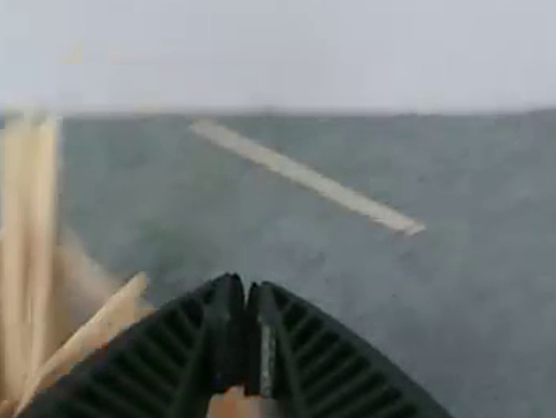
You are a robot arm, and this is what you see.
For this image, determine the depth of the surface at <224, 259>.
Depth: 0.508 meters.

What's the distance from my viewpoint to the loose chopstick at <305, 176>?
I'd estimate 0.572 meters.

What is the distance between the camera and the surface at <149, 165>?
The depth is 0.557 meters.

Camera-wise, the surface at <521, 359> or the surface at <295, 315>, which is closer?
The surface at <295, 315> is nearer the lens.

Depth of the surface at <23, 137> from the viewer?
Somewhere near 0.279 meters.

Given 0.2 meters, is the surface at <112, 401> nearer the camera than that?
Yes.

